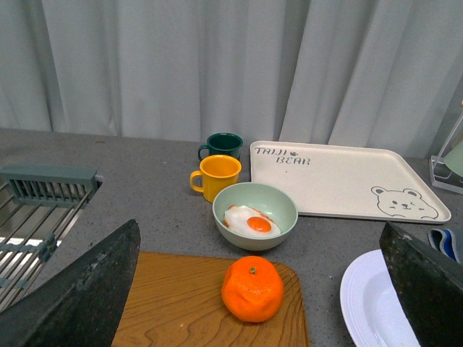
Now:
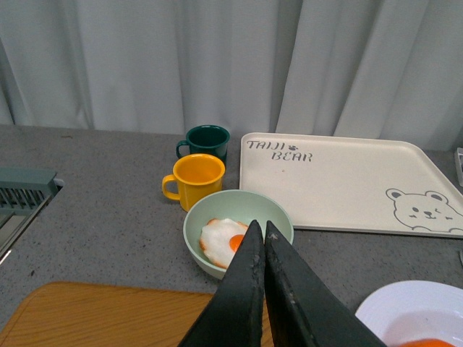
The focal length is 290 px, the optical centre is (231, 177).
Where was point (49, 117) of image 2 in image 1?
[84, 125]
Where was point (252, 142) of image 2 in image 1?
[259, 148]
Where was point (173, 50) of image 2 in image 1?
[195, 71]
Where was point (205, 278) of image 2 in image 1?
[228, 249]
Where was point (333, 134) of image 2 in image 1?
[327, 142]
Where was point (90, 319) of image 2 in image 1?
[144, 273]
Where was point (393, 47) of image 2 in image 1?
[375, 72]
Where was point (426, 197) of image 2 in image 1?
[404, 193]
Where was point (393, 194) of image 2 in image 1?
[377, 190]
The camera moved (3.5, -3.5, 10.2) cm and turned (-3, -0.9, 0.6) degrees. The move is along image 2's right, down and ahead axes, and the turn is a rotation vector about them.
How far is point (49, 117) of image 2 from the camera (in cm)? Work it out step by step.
In image 1: (84, 125)
Lens distortion: small
With the camera's turn undone = (84, 125) rotated by (3, 0.9, -0.6) degrees = (88, 111)
Shift in x = 88 − 49 = 39 px
Pixels from centre = 88 − 231 = -143 px
Depth = (focal length × move right − pixels from centre × move ahead) ÷ shift = (290 × 3.5 − (-143) × 10.2) ÷ 39 = (1015 − (-1458.6)) ÷ 39 = 2473.6 ÷ 39 = 63.4 cm
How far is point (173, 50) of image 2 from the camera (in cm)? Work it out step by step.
In image 1: (195, 71)
Lens distortion: small
With the camera's turn undone = (195, 71) rotated by (3, 0.9, -0.6) degrees = (198, 54)
Shift in x = 198 − 173 = 25 px
Pixels from centre = 198 − 231 = -33 px
Depth = (focal length × move right − pixels from centre × move ahead) ÷ shift = (290 × 3.5 − (-33) × 10.2) ÷ 25 = (1015 − (-336.6)) ÷ 25 = 1351.6 ÷ 25 = 54.1 cm
